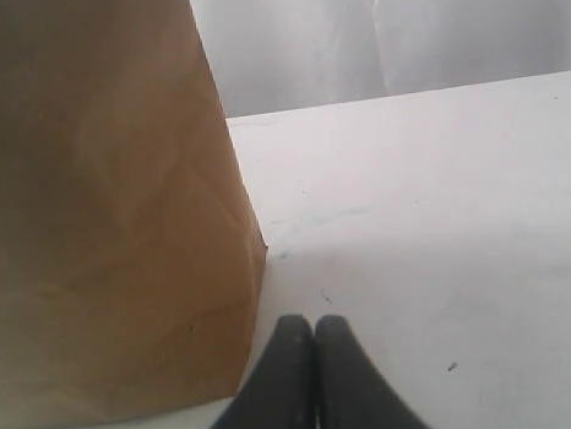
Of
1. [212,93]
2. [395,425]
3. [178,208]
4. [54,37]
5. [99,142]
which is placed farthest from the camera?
[212,93]

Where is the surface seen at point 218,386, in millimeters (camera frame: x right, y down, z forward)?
(-40, 104, 369)

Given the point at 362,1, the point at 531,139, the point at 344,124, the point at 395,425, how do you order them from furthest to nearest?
the point at 362,1 → the point at 344,124 → the point at 531,139 → the point at 395,425

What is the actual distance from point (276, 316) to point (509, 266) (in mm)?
165

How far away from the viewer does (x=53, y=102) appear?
25.9 centimetres

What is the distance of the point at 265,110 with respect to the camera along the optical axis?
85.6 centimetres

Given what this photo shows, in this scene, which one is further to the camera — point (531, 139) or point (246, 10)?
point (246, 10)

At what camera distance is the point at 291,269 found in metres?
0.466

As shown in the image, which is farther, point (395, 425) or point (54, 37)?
point (54, 37)

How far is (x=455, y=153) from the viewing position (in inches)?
22.32

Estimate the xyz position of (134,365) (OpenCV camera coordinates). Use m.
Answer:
(-0.085, 0.085, 0.345)

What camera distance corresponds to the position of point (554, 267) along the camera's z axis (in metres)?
0.407

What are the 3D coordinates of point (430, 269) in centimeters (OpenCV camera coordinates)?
(10.4, 3.9, 43.3)

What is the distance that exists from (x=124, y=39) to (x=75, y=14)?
0.027 metres

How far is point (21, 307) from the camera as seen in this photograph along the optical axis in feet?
1.005

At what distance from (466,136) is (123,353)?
1.315 feet

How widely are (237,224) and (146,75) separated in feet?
0.395

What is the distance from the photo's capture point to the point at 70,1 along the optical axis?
0.830 ft

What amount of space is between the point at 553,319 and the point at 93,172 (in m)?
0.279

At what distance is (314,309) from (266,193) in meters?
0.184

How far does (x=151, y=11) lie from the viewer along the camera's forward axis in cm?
28.6

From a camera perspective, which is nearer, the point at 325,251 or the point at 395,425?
the point at 395,425

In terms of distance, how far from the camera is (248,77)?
832 millimetres
